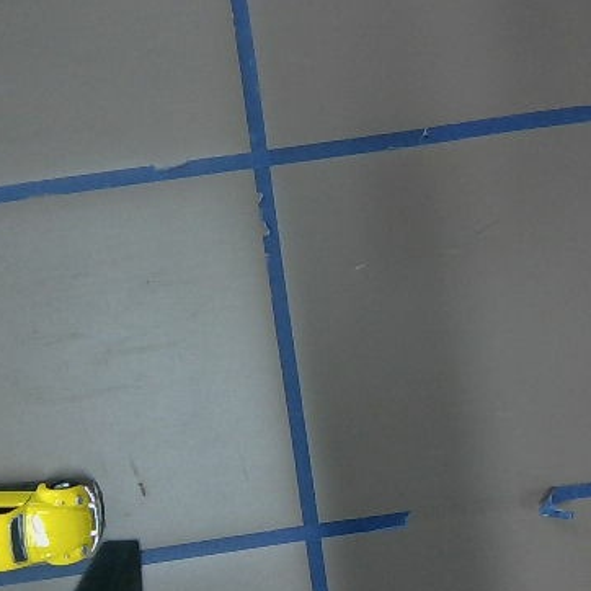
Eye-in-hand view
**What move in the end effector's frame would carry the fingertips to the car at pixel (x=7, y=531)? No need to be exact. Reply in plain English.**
In the end effector's own frame, reaching the car at pixel (x=7, y=531) takes a move of 0.19 m left, 0.12 m down and 0.28 m forward.

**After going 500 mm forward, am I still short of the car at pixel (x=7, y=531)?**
No.

